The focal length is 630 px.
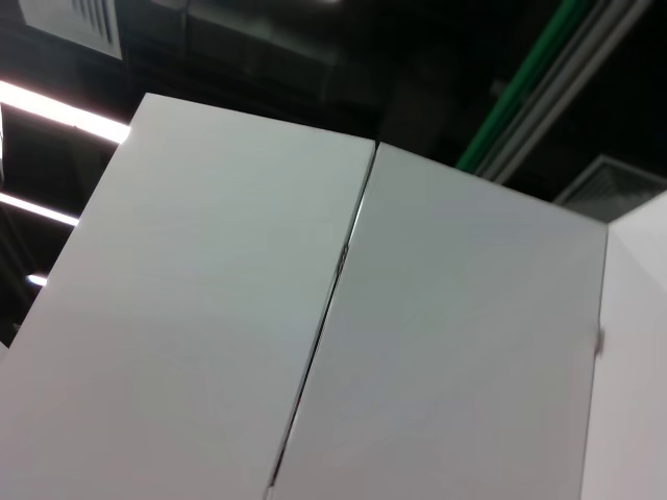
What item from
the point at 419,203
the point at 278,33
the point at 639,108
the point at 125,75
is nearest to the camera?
the point at 419,203

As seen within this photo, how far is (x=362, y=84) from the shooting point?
342.7 cm

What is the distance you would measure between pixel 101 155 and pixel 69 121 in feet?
1.480

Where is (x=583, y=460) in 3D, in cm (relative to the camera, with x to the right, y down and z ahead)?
(32.3, 27.8, 84.9)

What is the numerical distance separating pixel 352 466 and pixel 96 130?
3425 mm

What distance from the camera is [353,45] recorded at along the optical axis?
3210mm

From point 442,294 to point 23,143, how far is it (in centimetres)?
414.6

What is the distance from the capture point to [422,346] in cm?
87.8

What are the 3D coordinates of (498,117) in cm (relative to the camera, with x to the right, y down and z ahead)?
(72.8, -62.6, 292.5)

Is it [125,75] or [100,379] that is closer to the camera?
[100,379]

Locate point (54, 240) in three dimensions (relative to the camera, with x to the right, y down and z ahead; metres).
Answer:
(-2.317, -0.103, 5.160)

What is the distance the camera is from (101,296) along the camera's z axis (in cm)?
88.1

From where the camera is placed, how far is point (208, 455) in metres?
0.785

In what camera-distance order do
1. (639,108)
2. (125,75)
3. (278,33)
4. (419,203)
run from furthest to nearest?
(125,75), (278,33), (639,108), (419,203)

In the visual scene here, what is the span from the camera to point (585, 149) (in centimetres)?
285.6

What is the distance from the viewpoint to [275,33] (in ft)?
10.710

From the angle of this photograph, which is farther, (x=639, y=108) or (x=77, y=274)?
(x=639, y=108)

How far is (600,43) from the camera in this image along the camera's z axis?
231.4cm

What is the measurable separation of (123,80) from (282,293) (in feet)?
11.229

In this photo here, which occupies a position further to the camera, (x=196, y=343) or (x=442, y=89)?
(x=442, y=89)

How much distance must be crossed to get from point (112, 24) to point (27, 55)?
90.9 centimetres

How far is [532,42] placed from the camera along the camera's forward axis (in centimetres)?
292.8

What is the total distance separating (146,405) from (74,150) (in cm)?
383.8
